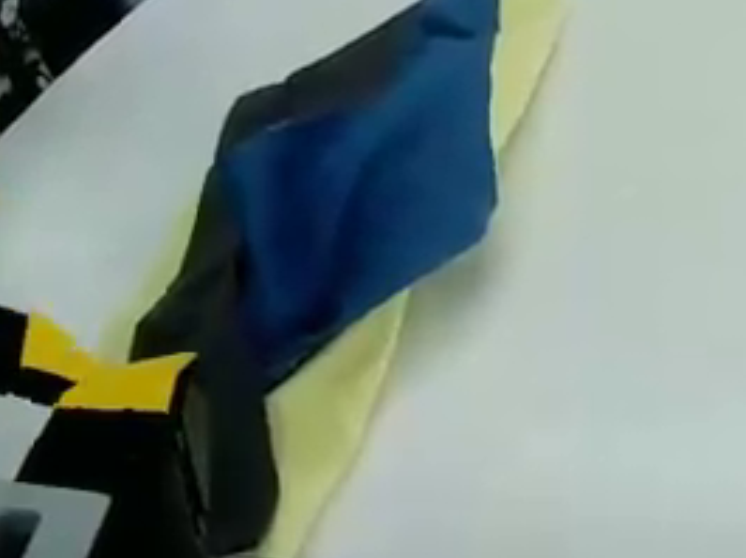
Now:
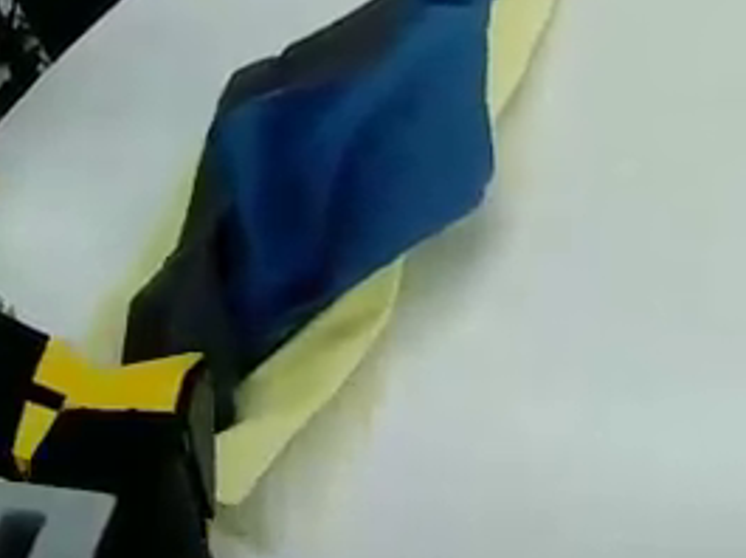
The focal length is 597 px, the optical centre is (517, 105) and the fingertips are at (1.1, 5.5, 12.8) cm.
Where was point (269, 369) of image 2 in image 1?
[279, 402]
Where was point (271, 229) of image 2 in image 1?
[280, 262]
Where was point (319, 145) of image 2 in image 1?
[326, 177]
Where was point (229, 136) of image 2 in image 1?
[236, 168]
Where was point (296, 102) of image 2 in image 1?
[302, 134]
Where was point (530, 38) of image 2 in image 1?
[533, 72]
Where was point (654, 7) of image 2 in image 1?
[655, 41]
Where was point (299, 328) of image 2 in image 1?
[308, 359]
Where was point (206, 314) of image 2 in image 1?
[216, 345]
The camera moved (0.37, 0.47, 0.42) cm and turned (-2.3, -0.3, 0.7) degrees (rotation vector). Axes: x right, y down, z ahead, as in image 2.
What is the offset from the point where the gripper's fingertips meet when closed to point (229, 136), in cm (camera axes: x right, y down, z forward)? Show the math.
Same point in image 1: (236, 168)
Lens distortion: too large to triangulate
Depth by eye ≈ 20.5 cm
Right of the camera ≈ -10.8 cm
Down from the camera ≈ 1.2 cm
From the fingertips = (right, down, depth) − fingertips = (-10.8, 1.2, 20.5) − (1.1, 5.5, 12.8) = (-11.9, -4.3, 7.7) cm
Between the fingers? no
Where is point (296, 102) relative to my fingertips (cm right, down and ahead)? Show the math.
Same point in image 1: (302, 134)
Lens distortion: small
Corrected for the turn = (302, 134) rotated by (2.3, 0.3, -0.7) degrees = (306, 113)
Shift in y = 113 − 102 = 11 px
Pixels from centre = 113 − 105 = 8 px
Depth = (focal length × move down − pixels from centre × move ahead) / shift = (597 × 0.47 − 8 × 0.42) / 11 = (280.59 − 3.36) / 11 = 277.23 / 11 = 25.2 cm
Right of the camera ≈ -9.8 cm
Down from the camera ≈ -0.1 cm
From the fingertips = (right, down, depth) − fingertips = (-9.8, -0.1, 25.2) − (1.1, 5.5, 12.8) = (-10.9, -5.6, 12.4) cm
Between the fingers? no
